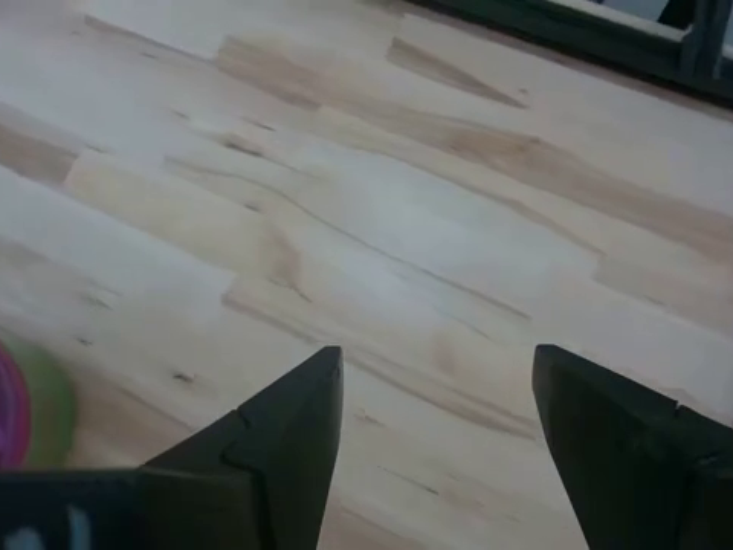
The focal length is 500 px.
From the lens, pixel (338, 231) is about 32.6 centimeters away.
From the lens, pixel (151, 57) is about 37.4 centimeters away.
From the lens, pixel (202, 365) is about 32.0 centimeters away.
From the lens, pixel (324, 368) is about 9.2 centimeters away.
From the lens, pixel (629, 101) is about 31.8 centimeters away.
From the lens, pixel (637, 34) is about 31.2 centimeters away.
